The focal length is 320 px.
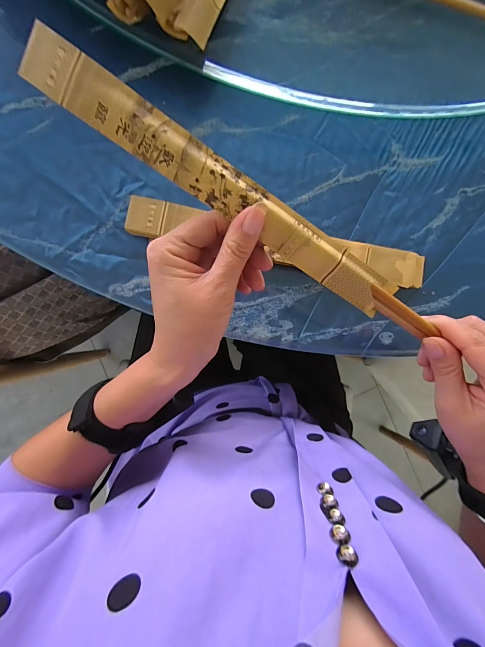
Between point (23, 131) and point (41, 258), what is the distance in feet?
0.384

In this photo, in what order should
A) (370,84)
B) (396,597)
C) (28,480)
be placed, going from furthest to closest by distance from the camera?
(370,84) > (28,480) > (396,597)

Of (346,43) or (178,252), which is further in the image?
(346,43)

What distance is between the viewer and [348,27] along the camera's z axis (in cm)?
28.0

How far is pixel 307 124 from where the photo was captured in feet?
1.017

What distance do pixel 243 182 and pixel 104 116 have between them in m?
0.088

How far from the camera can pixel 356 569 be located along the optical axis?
0.176 m

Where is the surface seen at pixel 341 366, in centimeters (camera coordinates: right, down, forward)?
(33.9, 14.8, 108.3)

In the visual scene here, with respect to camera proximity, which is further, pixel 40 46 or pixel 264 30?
pixel 264 30

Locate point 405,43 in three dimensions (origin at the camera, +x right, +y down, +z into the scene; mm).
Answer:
(150, -257, 289)

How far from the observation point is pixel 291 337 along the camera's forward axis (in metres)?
0.303

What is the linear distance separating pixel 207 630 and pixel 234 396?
284 millimetres

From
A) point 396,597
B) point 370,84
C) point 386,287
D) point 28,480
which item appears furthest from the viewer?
point 370,84

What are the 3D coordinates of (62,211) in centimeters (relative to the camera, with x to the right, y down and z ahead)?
(-16.2, -10.1, 28.4)

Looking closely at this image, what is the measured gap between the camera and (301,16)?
275 mm

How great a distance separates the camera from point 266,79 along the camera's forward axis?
27.0cm

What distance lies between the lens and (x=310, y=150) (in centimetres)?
31.0

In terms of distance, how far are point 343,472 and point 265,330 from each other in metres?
0.136

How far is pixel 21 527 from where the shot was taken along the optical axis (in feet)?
0.748

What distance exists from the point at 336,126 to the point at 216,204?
19.9 centimetres

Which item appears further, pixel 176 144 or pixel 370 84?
pixel 370 84

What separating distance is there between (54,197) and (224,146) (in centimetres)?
16.3

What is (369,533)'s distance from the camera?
0.194m
